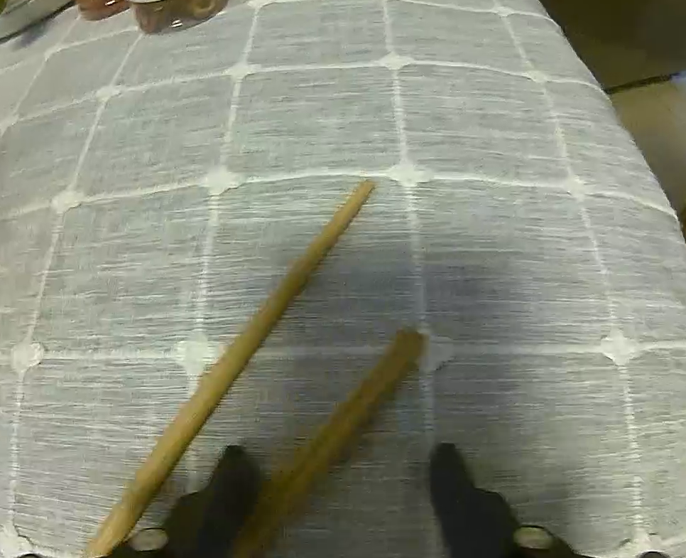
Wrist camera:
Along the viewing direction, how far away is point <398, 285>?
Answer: Approximately 0.141 m.
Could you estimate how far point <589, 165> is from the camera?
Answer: Approximately 0.166 m.
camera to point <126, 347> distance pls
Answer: 0.133 m from the camera.
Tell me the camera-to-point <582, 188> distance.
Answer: About 0.161 m from the camera.
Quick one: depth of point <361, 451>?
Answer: Looks like 0.118 m.
